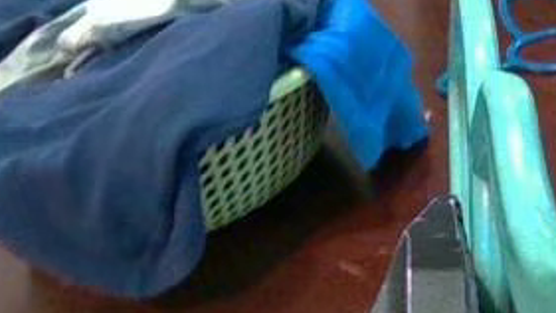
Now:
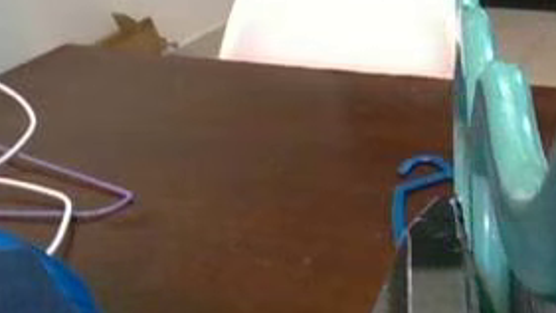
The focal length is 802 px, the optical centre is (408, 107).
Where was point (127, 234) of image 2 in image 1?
hidden
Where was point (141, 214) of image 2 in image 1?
hidden
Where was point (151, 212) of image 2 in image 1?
hidden
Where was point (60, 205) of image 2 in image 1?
hidden
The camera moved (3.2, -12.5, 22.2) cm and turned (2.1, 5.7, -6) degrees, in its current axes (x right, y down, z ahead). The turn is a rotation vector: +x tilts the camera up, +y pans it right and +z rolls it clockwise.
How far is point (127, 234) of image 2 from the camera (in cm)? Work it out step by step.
Same point in image 1: hidden, so can't triangulate
Depth by eye ≈ 52.1 cm
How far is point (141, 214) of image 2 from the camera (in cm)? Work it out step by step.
Same point in image 1: hidden, so can't triangulate
Depth by eye ≈ 54.4 cm
